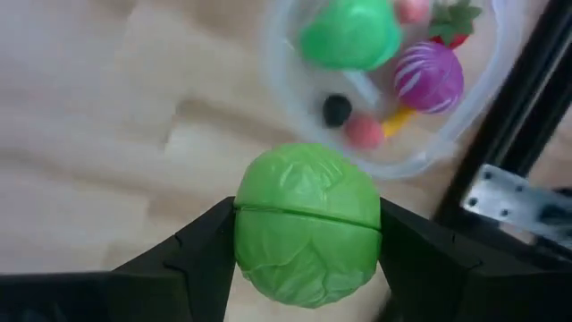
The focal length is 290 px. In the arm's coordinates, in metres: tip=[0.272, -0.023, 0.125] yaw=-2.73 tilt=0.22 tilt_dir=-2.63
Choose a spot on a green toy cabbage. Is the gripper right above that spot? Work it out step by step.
Green toy cabbage: pixel (307, 223)
Going straight down, the gripper lands at: (313, 211)
Offset right in the picture ~ -0.010 m
Offset up in the picture ~ 0.011 m, after correcting for the viewing angle (in raw pixels, the point is below the landing spot)
Picture right, in the arm's axes = (cos(yaw), sin(yaw)) = (cos(-2.73), sin(-2.73)) = (-0.916, -0.400)
Picture up, in the arm's axes = (-sin(yaw), cos(yaw)) = (0.400, -0.916)
Move = offset right * picture right + offset up * picture up = -0.010 * (-0.916, -0.400) + 0.011 * (0.400, -0.916) = (0.014, -0.006) m
Target = tip + move = (0.272, -0.023) + (0.014, -0.006) = (0.286, -0.029) m
Distance to move = sqrt(0.014**2 + (-0.006)**2) = 0.015 m
Lined up (within 0.02 m)? 0.015 < 0.02, so yes
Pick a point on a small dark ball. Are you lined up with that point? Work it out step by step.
Small dark ball: pixel (337, 109)
Going straight down, the gripper lands at: (313, 211)
Offset right in the picture ~ 0.063 m
Offset up in the picture ~ 0.016 m
Picture right, in the arm's axes = (cos(yaw), sin(yaw)) = (cos(-2.73), sin(-2.73)) = (-0.916, -0.400)
Picture up, in the arm's axes = (-sin(yaw), cos(yaw)) = (0.400, -0.916)
Move = offset right * picture right + offset up * picture up = 0.063 * (-0.916, -0.400) + 0.016 * (0.400, -0.916) = (-0.051, -0.040) m
Target = tip + move = (0.272, -0.023) + (-0.051, -0.040) = (0.221, -0.063) m
Distance to move = sqrt((-0.051)**2 + (-0.040)**2) = 0.065 m
Lined up (within 0.02 m)? 0.065 >= 0.02, so no
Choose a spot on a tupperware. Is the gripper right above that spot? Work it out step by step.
Tupperware: pixel (407, 161)
Going straight down, the gripper lands at: (313, 211)
Offset right in the picture ~ 0.145 m
Offset up in the picture ~ -0.039 m, after correcting for the viewing angle (in raw pixels, the point is above the landing spot)
Picture right, in the arm's axes = (cos(yaw), sin(yaw)) = (cos(-2.73), sin(-2.73)) = (-0.916, -0.400)
Picture up, in the arm's axes = (-sin(yaw), cos(yaw)) = (0.400, -0.916)
Move = offset right * picture right + offset up * picture up = 0.145 * (-0.916, -0.400) + (-0.039) * (0.400, -0.916) = (-0.148, -0.022) m
Target = tip + move = (0.272, -0.023) + (-0.148, -0.022) = (0.124, -0.045) m
Distance to move = sqrt((-0.148)**2 + (-0.022)**2) = 0.150 m
Lined up (within 0.02 m)? 0.150 >= 0.02, so no
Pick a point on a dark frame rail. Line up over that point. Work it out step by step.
Dark frame rail: pixel (509, 116)
Going straight down, the gripper lands at: (313, 211)
Offset right in the picture ~ 0.245 m
Offset up in the picture ~ 0.004 m
Picture right, in the arm's axes = (cos(yaw), sin(yaw)) = (cos(-2.73), sin(-2.73)) = (-0.916, -0.400)
Picture up, in the arm's axes = (-sin(yaw), cos(yaw)) = (0.400, -0.916)
Move = offset right * picture right + offset up * picture up = 0.245 * (-0.916, -0.400) + 0.004 * (0.400, -0.916) = (-0.223, -0.102) m
Target = tip + move = (0.272, -0.023) + (-0.223, -0.102) = (0.049, -0.125) m
Distance to move = sqrt((-0.223)**2 + (-0.102)**2) = 0.245 m
Already lined up (within 0.02 m)? 0.245 >= 0.02, so no
